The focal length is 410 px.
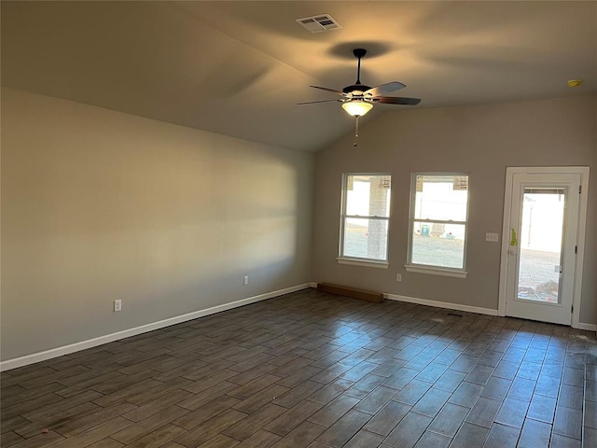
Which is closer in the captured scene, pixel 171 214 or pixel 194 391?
pixel 194 391

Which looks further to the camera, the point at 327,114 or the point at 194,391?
the point at 327,114

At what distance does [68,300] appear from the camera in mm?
3955

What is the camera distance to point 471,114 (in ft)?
19.6

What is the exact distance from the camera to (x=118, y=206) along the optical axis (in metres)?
4.32

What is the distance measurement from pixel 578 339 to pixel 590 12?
3.72 meters

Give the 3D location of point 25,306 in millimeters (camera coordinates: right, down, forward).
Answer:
(-2394, 724, 3635)

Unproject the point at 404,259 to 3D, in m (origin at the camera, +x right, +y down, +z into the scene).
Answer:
(1.69, 0.56, 6.62)

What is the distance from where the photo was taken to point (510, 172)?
18.9 ft

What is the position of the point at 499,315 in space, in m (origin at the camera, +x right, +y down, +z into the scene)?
(2.85, 1.30, 5.87)

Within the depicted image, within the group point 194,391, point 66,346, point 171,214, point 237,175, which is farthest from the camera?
point 237,175

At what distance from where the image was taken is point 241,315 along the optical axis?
5.53m

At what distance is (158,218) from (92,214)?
2.58 ft

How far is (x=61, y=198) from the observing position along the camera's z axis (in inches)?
151

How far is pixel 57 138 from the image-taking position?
12.4 ft

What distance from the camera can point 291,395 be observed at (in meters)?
3.31

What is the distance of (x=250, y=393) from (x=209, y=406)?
37 cm

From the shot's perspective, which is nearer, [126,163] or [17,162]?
[17,162]

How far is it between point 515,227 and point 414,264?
60.9 inches

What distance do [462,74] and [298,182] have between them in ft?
10.7

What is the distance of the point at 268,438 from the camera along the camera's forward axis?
269cm

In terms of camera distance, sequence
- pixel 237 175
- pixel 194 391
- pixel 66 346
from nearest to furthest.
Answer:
pixel 194 391, pixel 66 346, pixel 237 175

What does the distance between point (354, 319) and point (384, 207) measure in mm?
2167
